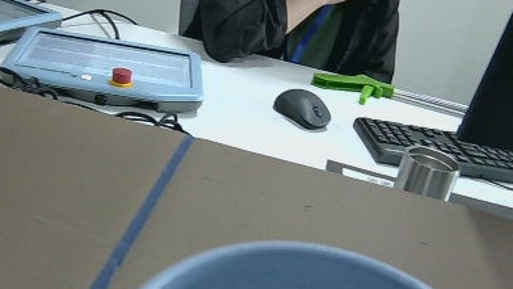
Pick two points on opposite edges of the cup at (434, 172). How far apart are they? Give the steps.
True span ≈ 5.6 cm
Endpoints: (399, 164), (455, 178)
Span in the image = √((455 - 399)² + (178 - 164)²) = 58 px
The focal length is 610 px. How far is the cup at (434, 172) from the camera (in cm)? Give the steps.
Distance from the camera = focal length × true span / span in the image = 610 × 5.6 / 58 = 58.9 cm
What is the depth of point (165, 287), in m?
0.175
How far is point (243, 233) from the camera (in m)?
0.467
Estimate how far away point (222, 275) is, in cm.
18.4
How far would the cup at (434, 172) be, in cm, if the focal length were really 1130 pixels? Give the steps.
Distance from the camera = focal length × true span / span in the image = 1130 × 5.6 / 58 = 109.1 cm
